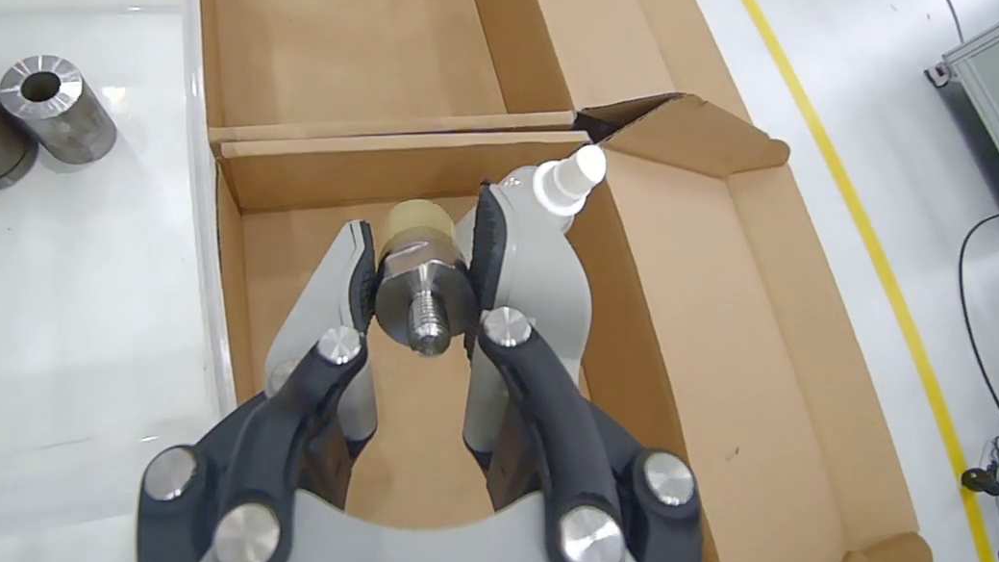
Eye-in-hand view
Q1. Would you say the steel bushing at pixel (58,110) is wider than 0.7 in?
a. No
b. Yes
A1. b

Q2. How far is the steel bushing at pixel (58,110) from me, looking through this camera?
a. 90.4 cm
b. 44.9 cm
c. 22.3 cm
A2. c

